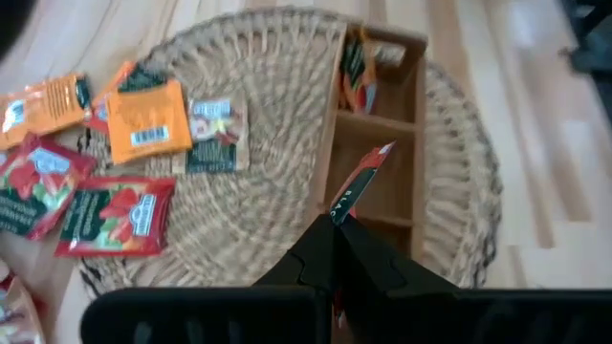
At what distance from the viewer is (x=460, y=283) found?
0.247 meters

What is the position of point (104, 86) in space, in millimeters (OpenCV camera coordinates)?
(-196, -85, 296)

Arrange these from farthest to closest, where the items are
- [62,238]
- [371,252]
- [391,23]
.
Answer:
[391,23], [62,238], [371,252]

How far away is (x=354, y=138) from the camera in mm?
260

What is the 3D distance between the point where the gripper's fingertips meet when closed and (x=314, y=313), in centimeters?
7.5

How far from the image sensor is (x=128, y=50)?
1.042ft

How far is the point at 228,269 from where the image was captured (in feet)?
0.779

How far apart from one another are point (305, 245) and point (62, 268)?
9.62 inches

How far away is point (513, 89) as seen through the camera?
334 millimetres

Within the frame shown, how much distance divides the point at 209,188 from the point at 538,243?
11.41 inches

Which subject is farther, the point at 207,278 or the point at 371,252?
the point at 207,278

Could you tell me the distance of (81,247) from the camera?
9.11 inches

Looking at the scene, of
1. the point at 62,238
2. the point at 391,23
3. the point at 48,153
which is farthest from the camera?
the point at 391,23

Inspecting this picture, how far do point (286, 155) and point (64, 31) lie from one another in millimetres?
274

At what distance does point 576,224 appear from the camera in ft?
0.915

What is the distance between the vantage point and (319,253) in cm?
7.4

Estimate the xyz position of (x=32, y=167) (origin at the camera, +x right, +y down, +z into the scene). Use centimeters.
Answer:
(-22.6, -0.6, 25.2)

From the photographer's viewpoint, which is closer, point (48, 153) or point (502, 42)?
point (48, 153)

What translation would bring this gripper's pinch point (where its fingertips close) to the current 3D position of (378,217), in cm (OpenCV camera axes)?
(3.8, 1.0, 10.1)

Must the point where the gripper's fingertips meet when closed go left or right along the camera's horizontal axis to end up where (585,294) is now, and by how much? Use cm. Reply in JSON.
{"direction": "right", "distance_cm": 2.2}

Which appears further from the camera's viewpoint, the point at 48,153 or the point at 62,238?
the point at 48,153

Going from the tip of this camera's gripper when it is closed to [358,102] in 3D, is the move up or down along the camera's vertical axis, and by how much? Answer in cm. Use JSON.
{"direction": "up", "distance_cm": 7.7}

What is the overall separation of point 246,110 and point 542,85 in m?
0.325

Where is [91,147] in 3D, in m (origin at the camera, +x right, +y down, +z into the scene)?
(-0.190, -0.024, 0.269)

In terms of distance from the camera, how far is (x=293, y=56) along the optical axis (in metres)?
0.325

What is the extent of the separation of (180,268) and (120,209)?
0.067 meters

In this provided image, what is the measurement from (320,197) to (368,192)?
68mm
